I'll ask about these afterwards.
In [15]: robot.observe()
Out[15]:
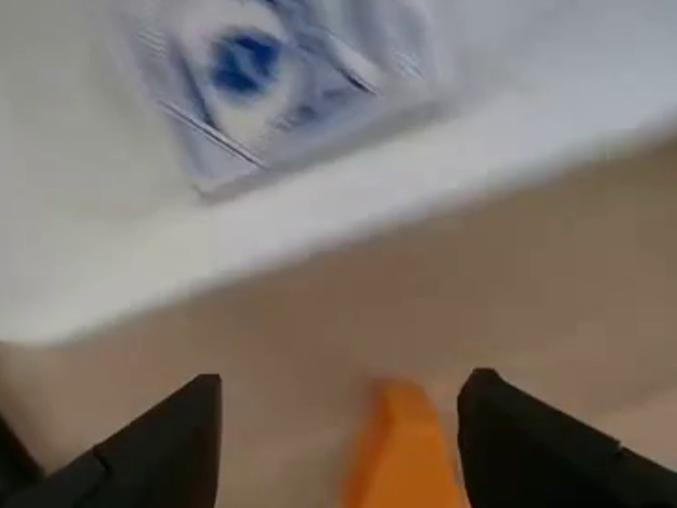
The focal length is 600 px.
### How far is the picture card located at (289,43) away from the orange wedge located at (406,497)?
17.0 cm

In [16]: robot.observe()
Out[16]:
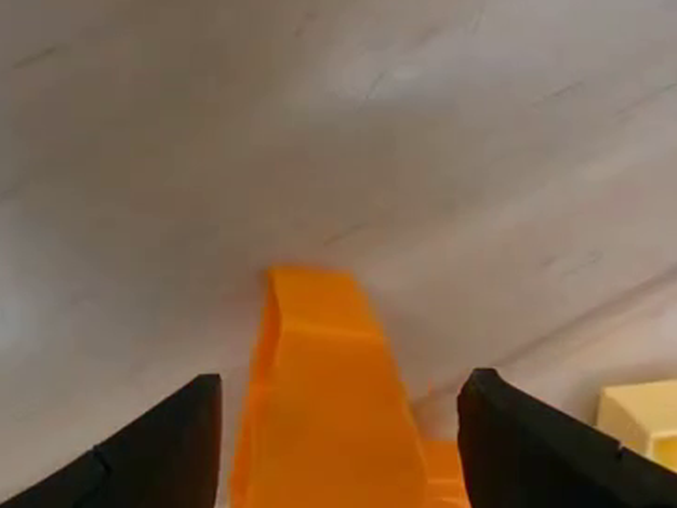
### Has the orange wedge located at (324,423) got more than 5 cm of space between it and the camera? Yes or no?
yes

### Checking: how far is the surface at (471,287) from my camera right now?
14.2 cm

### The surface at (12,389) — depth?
13.1 cm

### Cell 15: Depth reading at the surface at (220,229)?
22.0 cm

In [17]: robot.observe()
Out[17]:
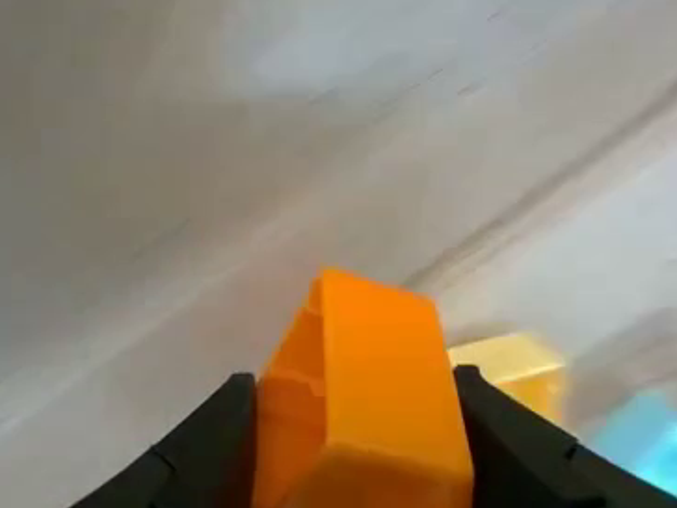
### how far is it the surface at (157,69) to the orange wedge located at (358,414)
8.7 cm

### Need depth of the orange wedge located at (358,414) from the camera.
7.8 cm

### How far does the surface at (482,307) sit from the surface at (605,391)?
5.8 cm

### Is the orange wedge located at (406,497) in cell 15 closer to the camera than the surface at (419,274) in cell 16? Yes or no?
no

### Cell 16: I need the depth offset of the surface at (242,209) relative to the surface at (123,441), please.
5.2 cm

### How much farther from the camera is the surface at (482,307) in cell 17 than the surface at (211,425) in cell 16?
8.0 cm

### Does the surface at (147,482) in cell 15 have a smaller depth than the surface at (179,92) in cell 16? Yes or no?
yes

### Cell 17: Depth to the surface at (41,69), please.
12.0 cm

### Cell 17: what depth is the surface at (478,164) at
15.6 cm

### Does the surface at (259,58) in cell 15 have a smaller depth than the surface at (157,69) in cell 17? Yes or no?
no

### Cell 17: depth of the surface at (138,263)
13.8 cm

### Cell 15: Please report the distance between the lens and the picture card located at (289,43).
19.7 cm

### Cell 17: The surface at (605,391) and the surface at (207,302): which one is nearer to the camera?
the surface at (207,302)

